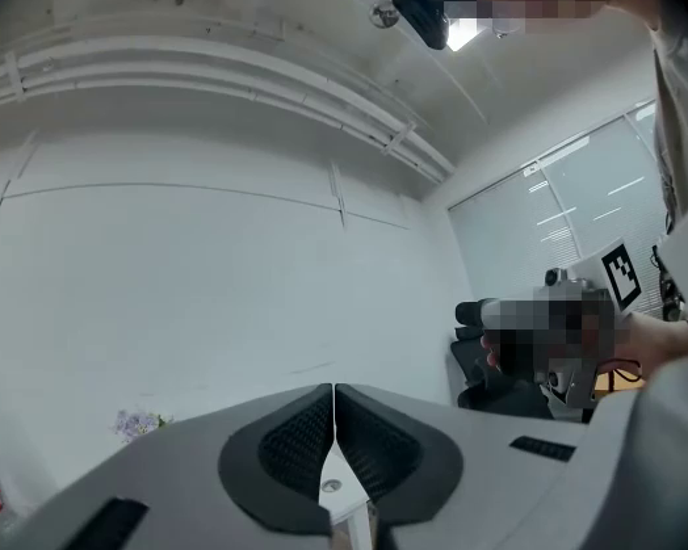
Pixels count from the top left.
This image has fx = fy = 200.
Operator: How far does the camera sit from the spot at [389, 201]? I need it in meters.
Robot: 1.864 m
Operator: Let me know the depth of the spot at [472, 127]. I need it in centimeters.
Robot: 166.1 cm
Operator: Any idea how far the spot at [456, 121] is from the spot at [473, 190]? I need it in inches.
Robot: 35.2 in
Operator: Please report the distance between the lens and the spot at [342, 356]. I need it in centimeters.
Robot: 108.4 cm
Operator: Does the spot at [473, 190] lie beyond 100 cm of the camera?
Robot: yep
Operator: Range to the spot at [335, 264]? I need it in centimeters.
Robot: 126.0 cm
